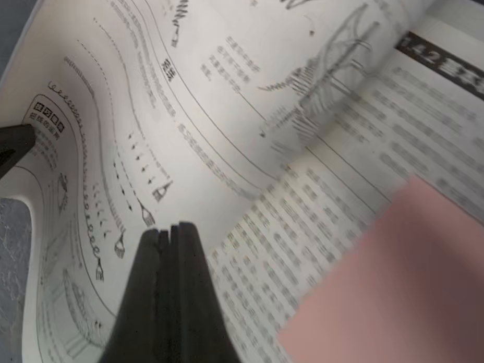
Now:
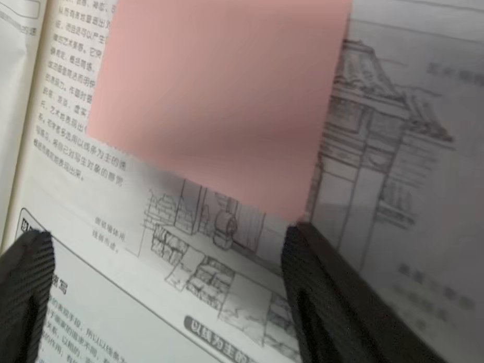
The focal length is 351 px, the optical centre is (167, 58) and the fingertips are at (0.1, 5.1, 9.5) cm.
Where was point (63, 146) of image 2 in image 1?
[235, 309]
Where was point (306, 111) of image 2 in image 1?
out of view
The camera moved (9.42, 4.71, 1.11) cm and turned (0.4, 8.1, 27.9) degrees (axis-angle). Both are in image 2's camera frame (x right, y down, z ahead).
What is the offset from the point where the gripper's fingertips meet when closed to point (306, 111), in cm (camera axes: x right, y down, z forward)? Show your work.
Match in image 1: out of view, so can't triangulate
Depth ≈ 10.0 cm
Right of the camera = (x - centre x) * depth / focal length = (306 - 167) * 10.0 / 351 = 4.0 cm
Down from the camera = (y - centre y) * depth / focal length = (111 - 58) * 10.0 / 351 = 1.5 cm
From the fingertips = (right, down, depth) - fingertips = (4.0, 1.5, 10.0) - (0.1, 5.1, 9.5) = (3.9, -3.6, 0.5) cm
Between the fingers? no
